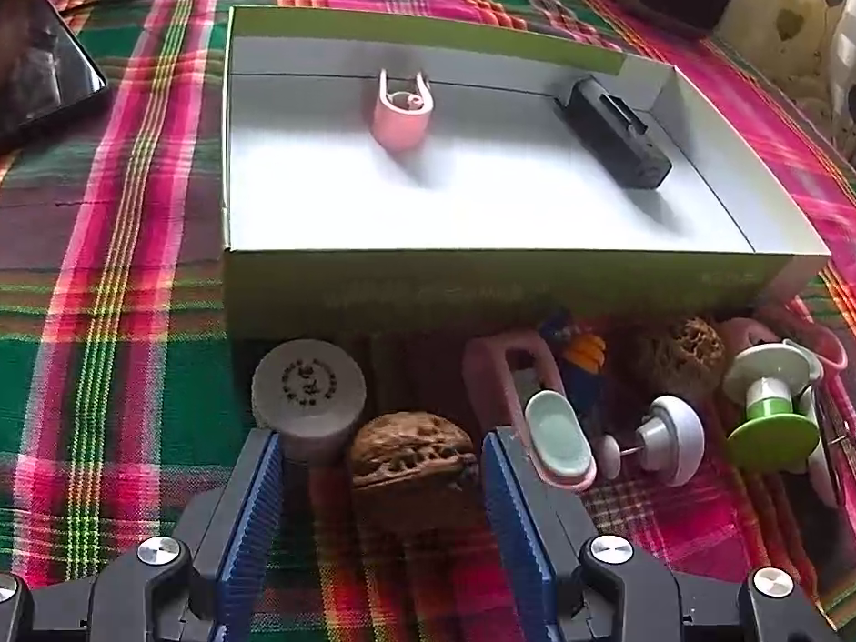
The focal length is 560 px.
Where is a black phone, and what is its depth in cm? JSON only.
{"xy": [10, 74], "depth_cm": 19.8}
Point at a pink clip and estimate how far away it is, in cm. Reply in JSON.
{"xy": [399, 115], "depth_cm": 20.5}
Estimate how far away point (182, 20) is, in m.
0.27
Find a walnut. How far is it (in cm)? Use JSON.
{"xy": [415, 467], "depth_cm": 11.6}
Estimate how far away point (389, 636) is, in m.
0.11
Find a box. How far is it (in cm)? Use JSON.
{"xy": [500, 221], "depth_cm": 20.3}
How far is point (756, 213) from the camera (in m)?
0.23
